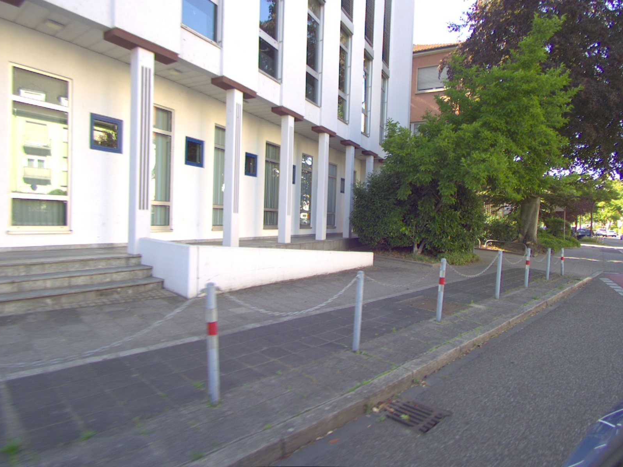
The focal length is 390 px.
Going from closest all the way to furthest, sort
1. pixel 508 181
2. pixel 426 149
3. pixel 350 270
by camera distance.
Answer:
pixel 350 270 → pixel 426 149 → pixel 508 181

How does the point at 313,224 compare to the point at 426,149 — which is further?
the point at 313,224

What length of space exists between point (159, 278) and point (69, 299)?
1.42m

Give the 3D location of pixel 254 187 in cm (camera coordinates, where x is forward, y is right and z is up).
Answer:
(1168, -175, 134)

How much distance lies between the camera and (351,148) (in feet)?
49.2

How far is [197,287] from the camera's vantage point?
19.8 feet

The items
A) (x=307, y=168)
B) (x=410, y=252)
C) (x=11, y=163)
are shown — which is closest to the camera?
(x=11, y=163)

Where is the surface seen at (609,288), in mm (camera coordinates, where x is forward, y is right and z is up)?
(10168, 7664, -1351)

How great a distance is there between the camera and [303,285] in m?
7.62

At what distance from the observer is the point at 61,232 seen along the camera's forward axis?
691 centimetres

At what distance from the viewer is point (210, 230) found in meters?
10.1

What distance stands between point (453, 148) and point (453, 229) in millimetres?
3263

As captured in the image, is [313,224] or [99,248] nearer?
[99,248]

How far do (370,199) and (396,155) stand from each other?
180cm

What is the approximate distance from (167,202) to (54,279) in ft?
12.3

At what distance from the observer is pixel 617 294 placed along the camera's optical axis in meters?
9.32

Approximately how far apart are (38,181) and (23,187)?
246 millimetres

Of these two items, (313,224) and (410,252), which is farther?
(313,224)

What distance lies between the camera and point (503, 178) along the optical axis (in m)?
10.7

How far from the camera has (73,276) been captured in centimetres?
548

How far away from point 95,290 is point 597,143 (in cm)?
1939

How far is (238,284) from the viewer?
22.4ft

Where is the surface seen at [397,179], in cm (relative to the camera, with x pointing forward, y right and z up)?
(1352, 299, 179)
